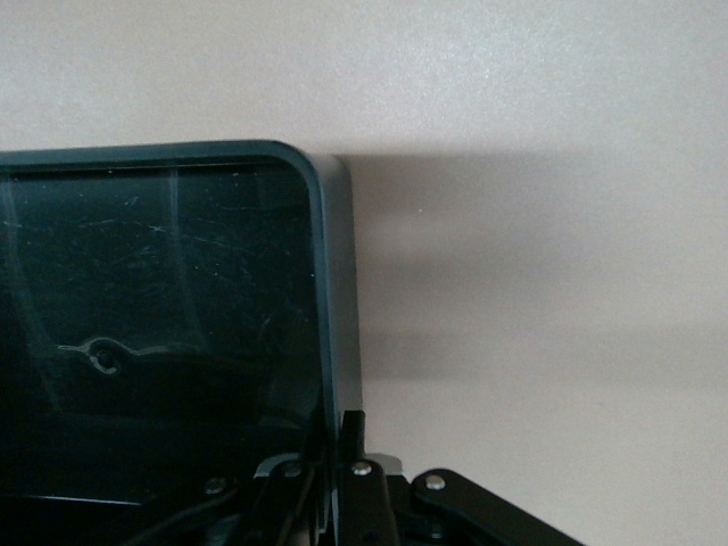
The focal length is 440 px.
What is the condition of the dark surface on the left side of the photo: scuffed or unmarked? Scuffed, with pale marks
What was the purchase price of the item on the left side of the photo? The purchase price cannot be determined from the photo.
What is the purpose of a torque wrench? A torque wrench is used to tighten a fastener to a specified torque.
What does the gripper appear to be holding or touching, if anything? The gripper's fingers appear to be on either side of the wall of a dark, box-like object with a rounded corner.
camera to the box at (330, 284) distance pls
Measure in cm. 13.3 cm
